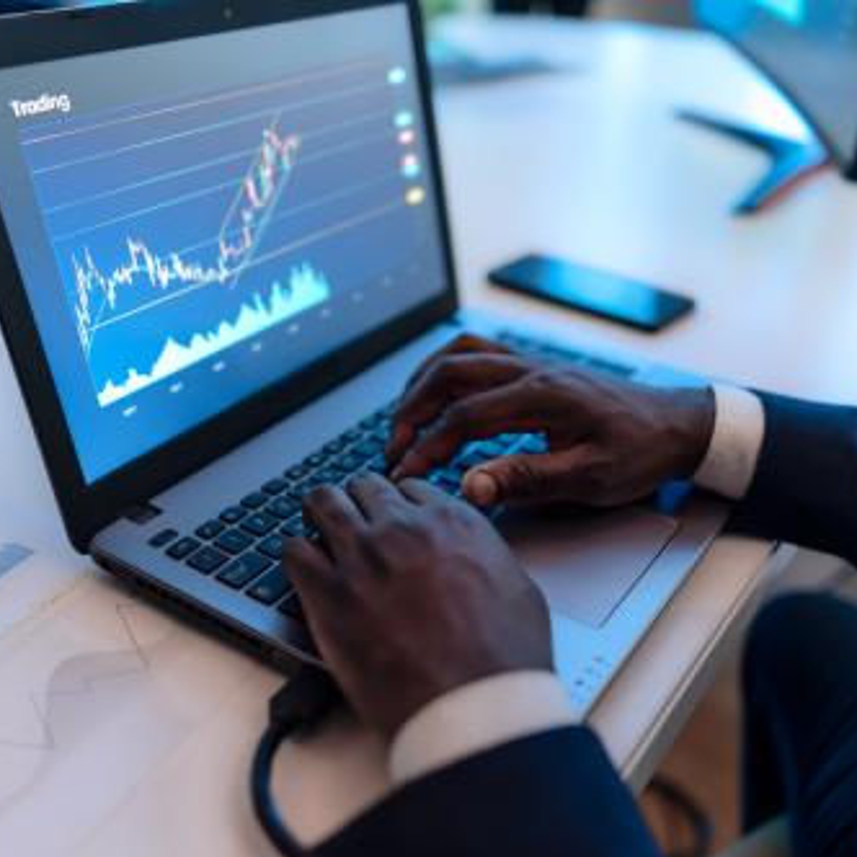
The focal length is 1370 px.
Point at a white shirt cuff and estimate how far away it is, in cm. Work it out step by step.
Location: (478, 721)
Edges: (388, 757), (564, 687)
Apparent size = √((564 - 388)² + (757 - 687)²) = 189 px
Real size ≈ 7.9 cm
Depth = focal length · real size / apparent size = 1370 · 7.9 / 189 = 57.3 cm
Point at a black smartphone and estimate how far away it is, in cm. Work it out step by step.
Location: (592, 292)
Edges: (491, 272), (690, 311)
Apparent size = √((690 - 491)² + (311 - 272)²) = 203 px
Real size ≈ 15.4 cm
Depth = focal length · real size / apparent size = 1370 · 15.4 / 203 = 103.9 cm
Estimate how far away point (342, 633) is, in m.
0.61
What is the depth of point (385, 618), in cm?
60.3
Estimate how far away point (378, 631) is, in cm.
60.1
